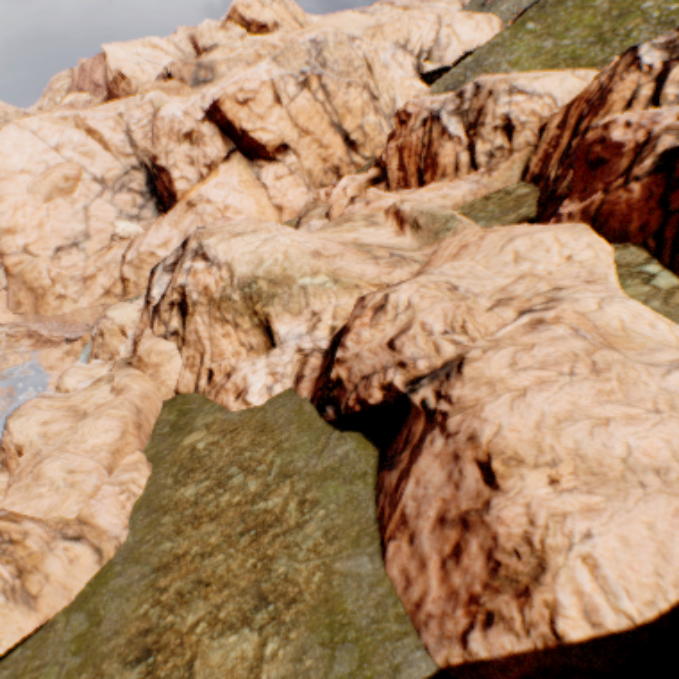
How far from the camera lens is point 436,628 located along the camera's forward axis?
11.3m

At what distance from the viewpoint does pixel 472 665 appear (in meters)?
10.4

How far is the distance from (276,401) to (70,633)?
10.8 m

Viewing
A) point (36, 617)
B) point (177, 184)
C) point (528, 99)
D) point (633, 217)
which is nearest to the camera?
point (36, 617)

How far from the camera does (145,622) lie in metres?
14.0

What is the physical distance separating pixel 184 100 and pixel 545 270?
57.1 meters

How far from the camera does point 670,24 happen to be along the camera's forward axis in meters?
59.8

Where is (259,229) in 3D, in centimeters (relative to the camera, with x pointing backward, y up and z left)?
(-2809, 542, 405)

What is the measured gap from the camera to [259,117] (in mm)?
60131

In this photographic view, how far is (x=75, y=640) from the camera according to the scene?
14.1 meters

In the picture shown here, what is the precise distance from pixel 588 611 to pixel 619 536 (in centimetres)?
159

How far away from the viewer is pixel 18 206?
58.9 metres

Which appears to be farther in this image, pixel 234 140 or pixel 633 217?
pixel 234 140

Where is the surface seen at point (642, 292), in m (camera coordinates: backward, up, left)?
(-19.96, 1.50, -9.55)

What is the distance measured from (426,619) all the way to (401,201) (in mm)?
28392

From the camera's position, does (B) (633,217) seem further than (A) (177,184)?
No

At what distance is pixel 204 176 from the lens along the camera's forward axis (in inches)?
2375

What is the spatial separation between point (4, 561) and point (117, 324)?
2146 cm

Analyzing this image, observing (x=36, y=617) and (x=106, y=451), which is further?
(x=106, y=451)

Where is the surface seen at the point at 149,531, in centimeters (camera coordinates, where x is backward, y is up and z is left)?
(-1755, -616, 614)

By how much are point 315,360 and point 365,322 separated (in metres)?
4.10

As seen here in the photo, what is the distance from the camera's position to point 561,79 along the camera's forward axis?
44567mm

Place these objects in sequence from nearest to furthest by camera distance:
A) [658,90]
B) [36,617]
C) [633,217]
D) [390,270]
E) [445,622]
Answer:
1. [445,622]
2. [36,617]
3. [633,217]
4. [390,270]
5. [658,90]
